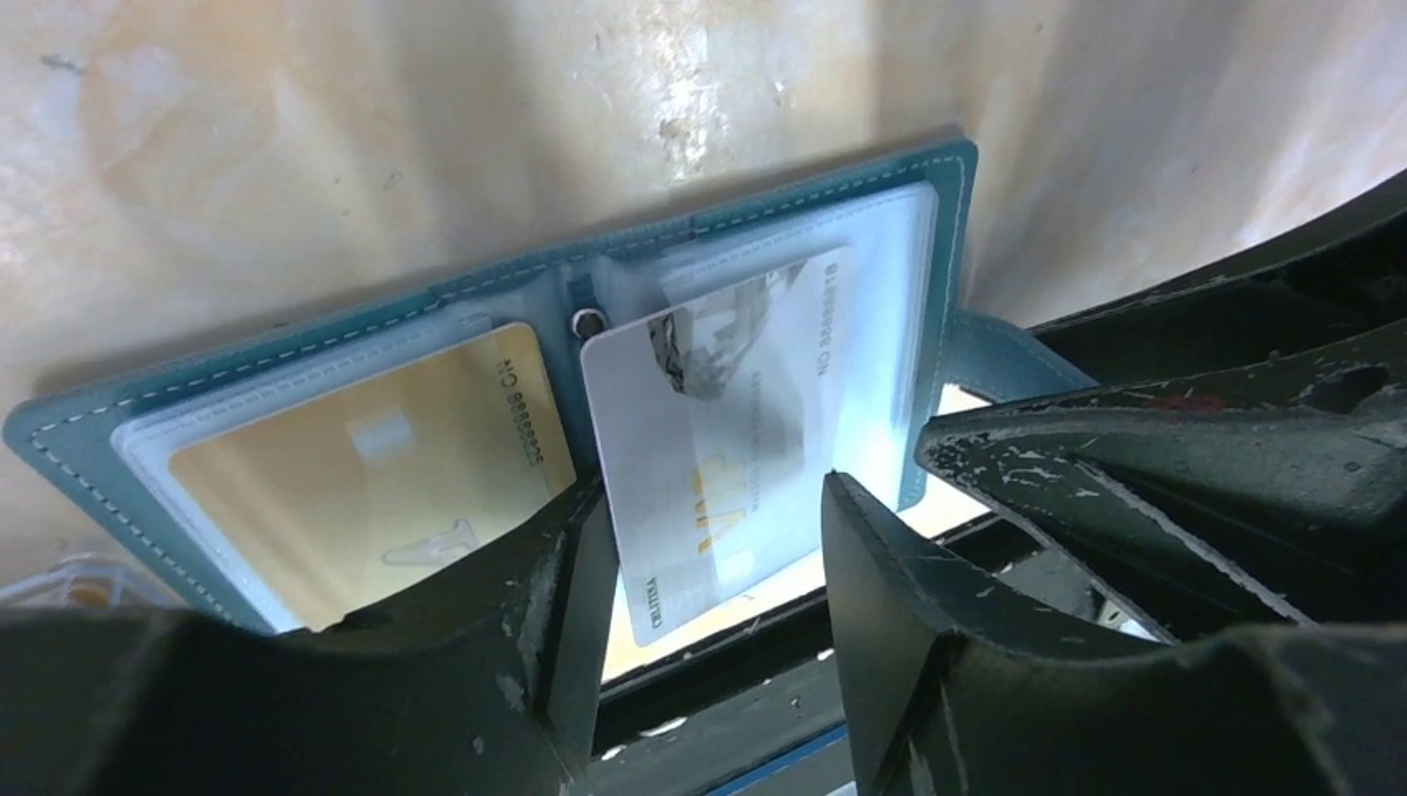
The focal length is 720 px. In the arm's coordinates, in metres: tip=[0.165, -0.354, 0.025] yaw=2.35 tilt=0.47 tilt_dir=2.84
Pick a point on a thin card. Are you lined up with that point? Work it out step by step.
Thin card: at (715, 377)
Spot straight below the gripper: (714, 489)
Offset right in the picture ≈ 0.000 m
Offset up in the picture ≈ 0.030 m
Picture right, in the arm's axes = (cos(yaw), sin(yaw)) = (cos(2.35), sin(2.35)) = (-0.703, 0.711)
Picture up, in the arm's axes = (-sin(yaw), cos(yaw)) = (-0.711, -0.703)
Move = offset right * picture right + offset up * picture up = 0.000 * (-0.703, 0.711) + 0.030 * (-0.711, -0.703) = (-0.021, -0.021) m
New position = tip + move = (0.165, -0.354) + (-0.021, -0.021) = (0.144, -0.375) m
Length of the move = sqrt((-0.021)^2 + (-0.021)^2) = 0.030 m
Lined up (within 0.02 m)? 0.030 >= 0.02, so no
